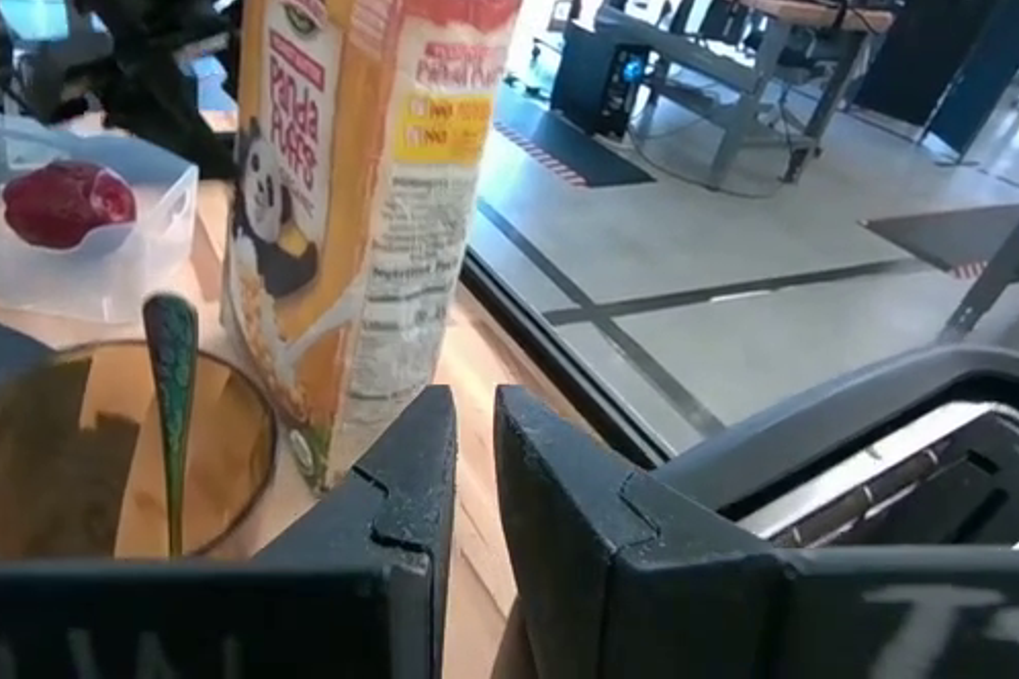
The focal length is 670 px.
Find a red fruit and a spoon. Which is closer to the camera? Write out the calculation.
Red fruit: pixel (70, 199), depth ≈ 46.8 cm
Spoon: pixel (170, 322), depth ≈ 20.4 cm
Depths: 20.4 < 46.8
Closer to the camera: spoon
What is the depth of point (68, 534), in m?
0.23
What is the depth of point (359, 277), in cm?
29.1
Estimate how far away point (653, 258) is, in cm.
250.9
